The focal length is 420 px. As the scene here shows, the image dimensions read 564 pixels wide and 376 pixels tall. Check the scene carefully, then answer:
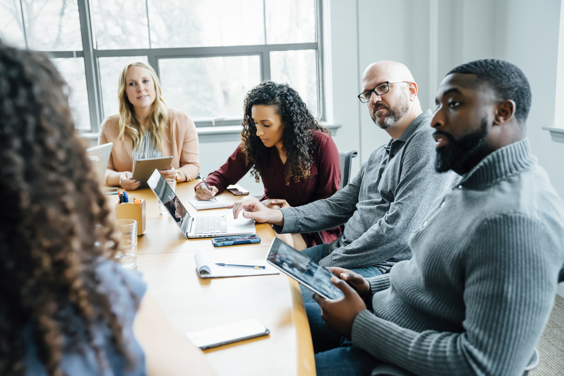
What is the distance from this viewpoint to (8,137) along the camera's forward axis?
1.36ft

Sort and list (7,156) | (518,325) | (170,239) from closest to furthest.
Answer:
1. (7,156)
2. (518,325)
3. (170,239)

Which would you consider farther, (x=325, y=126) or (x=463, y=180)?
(x=325, y=126)

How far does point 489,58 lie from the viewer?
3000 mm

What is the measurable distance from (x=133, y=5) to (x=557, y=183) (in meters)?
3.40

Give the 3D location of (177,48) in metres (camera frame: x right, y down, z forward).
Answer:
(-0.90, -1.21, 3.60)

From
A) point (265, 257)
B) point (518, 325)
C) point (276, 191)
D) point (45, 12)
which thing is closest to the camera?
point (518, 325)

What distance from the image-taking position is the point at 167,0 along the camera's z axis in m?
3.50

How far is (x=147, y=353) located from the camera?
56 centimetres

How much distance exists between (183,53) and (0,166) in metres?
3.44

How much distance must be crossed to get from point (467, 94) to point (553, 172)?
198 centimetres

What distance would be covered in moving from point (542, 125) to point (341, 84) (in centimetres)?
160

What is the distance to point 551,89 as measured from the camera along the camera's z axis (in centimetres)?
244

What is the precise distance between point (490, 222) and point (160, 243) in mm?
1031

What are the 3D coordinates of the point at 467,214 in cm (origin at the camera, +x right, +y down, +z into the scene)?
(37, 5, 83)

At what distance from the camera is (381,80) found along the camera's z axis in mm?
1635

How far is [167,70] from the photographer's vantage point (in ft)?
12.0

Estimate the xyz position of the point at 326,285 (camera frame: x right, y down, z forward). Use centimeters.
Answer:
(11, 24, 103)

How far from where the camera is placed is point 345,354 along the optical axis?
97cm

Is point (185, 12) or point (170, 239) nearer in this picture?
point (170, 239)

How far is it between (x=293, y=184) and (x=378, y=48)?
6.49ft

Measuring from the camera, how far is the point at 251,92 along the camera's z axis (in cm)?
220

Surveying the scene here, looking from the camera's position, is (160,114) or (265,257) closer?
(265,257)
